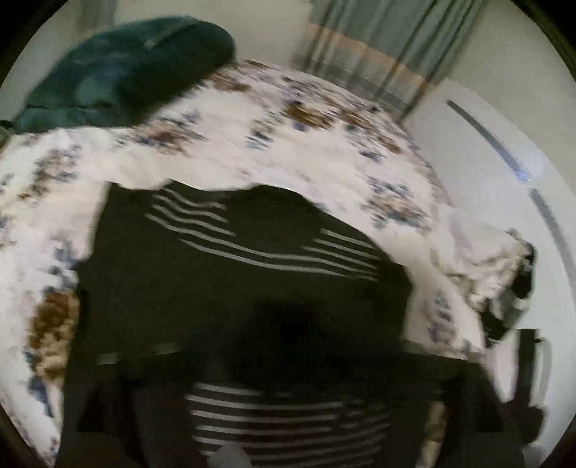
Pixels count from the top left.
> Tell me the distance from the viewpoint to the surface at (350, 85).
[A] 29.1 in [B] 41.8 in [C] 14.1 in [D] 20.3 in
[B] 41.8 in
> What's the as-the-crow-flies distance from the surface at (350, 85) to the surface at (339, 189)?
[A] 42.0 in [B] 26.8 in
[A] 42.0 in
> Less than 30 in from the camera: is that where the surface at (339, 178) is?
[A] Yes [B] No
[A] Yes
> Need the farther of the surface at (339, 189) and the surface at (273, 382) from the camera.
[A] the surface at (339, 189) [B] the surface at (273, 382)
[A] the surface at (339, 189)
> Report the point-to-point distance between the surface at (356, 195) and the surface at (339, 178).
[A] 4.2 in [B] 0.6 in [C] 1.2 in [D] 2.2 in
[D] 2.2 in
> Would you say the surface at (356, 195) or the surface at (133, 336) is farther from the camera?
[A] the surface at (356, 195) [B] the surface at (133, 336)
[A] the surface at (356, 195)
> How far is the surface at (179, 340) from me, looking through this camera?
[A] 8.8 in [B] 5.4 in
[A] 8.8 in
